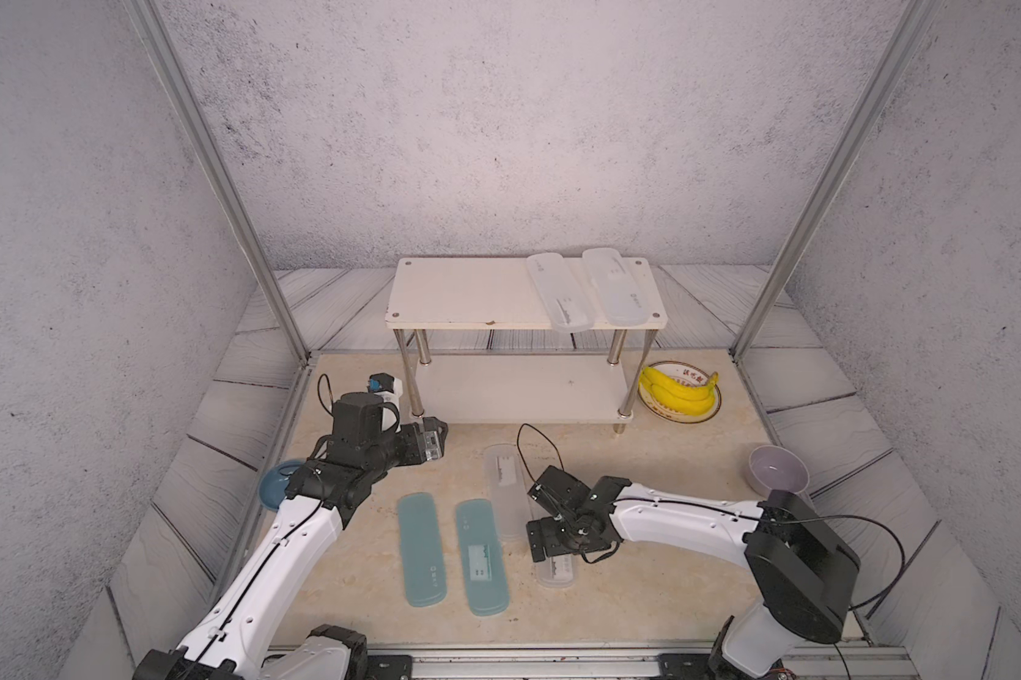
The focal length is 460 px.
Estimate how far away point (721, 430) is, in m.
1.07
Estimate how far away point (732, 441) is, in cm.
105.8
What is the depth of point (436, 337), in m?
1.24
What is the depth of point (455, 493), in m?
0.98
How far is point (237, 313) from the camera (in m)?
0.99
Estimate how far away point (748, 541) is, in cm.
47.2
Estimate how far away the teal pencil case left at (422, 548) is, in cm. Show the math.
Endpoints: (415, 492), (428, 605)
Real size ≈ 22.3 cm
Size in pixels = √((428 − 415)² + (605 − 492)²) = 114 px
Distance = focal length × real size / size in pixels = 460 × 22.3 / 114 = 90.0 cm
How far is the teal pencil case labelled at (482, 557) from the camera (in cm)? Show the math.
Endpoints: (474, 497), (490, 617)
Real size ≈ 22.8 cm
Size in pixels = √((490 − 474)² + (617 − 497)²) = 121 px
Distance = focal length × real size / size in pixels = 460 × 22.8 / 121 = 86.7 cm
